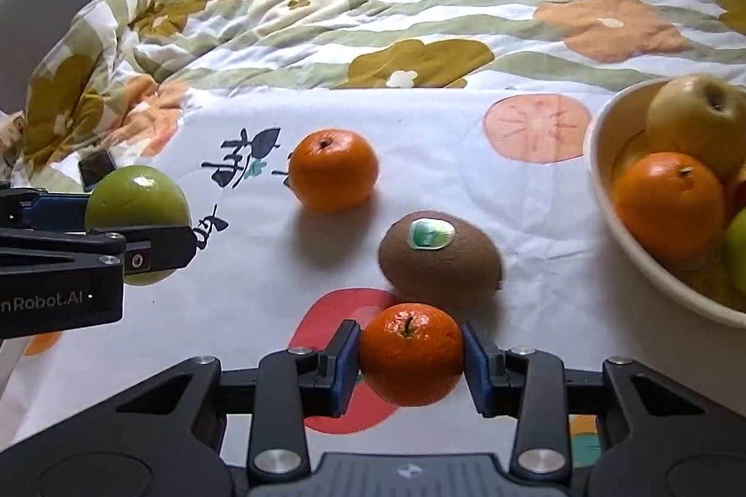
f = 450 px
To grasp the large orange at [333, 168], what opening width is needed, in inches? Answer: roughly 2.2 in
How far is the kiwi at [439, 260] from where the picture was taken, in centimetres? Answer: roughly 21.2 cm
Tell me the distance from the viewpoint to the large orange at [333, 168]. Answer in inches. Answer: roughly 10.4 in
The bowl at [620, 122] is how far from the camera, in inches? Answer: roughly 10.3 in
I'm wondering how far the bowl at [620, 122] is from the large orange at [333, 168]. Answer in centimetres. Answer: roughly 18.5 cm
